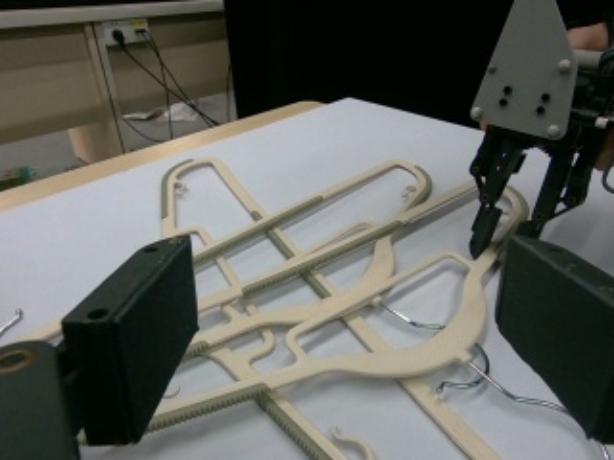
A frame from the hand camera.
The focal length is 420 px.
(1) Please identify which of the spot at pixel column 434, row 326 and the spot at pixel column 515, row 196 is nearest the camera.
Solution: the spot at pixel column 434, row 326
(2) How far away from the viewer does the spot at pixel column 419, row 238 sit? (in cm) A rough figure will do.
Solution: 35 cm
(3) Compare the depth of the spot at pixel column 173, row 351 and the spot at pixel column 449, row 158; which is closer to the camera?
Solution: the spot at pixel column 173, row 351
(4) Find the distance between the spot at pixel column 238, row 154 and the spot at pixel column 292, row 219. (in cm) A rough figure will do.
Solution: 16 cm
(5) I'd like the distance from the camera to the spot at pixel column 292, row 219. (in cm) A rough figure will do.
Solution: 38 cm
